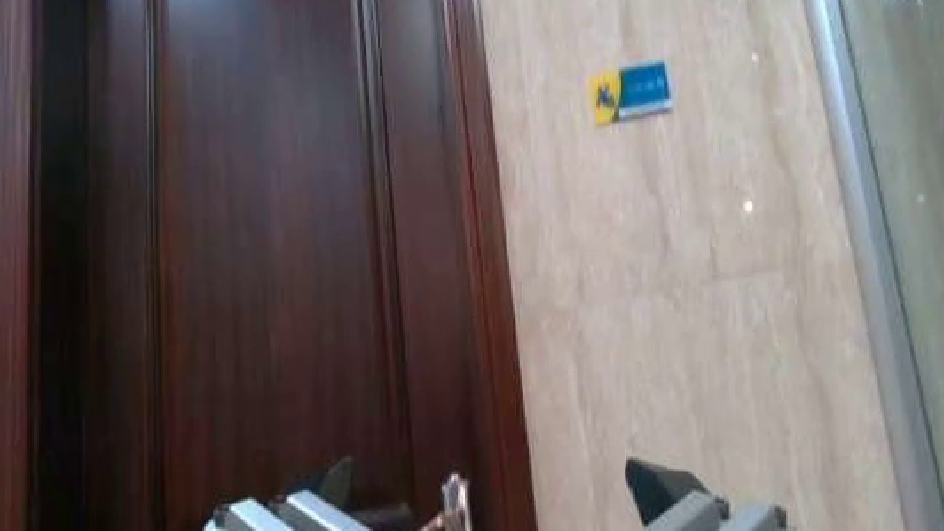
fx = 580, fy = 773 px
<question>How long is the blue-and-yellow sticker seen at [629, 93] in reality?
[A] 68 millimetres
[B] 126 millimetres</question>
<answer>B</answer>
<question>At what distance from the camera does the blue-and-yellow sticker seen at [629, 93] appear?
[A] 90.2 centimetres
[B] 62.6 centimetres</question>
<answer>A</answer>
